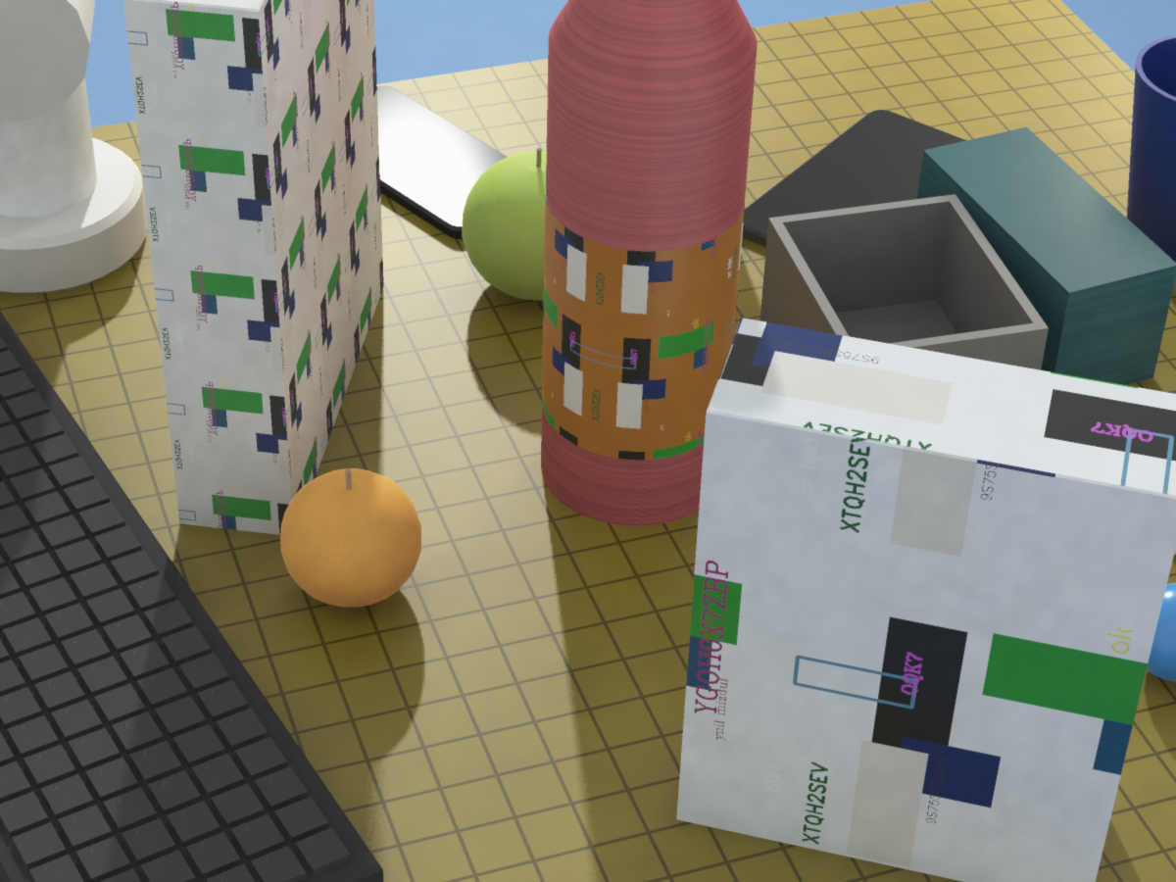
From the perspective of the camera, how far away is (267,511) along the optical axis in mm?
1095

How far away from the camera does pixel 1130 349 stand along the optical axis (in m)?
1.195

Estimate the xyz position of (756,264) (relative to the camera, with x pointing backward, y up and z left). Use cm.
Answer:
(-128.7, 9.5, -9.1)

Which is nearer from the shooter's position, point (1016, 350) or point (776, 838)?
point (776, 838)

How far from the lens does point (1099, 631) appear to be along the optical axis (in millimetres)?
854

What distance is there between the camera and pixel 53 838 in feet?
3.068

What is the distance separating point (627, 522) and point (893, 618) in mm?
258

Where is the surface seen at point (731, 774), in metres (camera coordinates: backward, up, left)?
(-0.948, -0.133, -0.057)

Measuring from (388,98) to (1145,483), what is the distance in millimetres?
691

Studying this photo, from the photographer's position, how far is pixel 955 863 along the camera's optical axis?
94.6cm

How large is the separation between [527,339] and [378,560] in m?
0.228

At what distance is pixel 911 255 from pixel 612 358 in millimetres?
247

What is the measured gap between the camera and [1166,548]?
824mm

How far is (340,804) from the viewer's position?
0.976m

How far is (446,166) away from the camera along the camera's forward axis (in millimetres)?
1340

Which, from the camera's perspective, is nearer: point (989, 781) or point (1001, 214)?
point (989, 781)

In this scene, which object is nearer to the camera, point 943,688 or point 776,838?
point 943,688
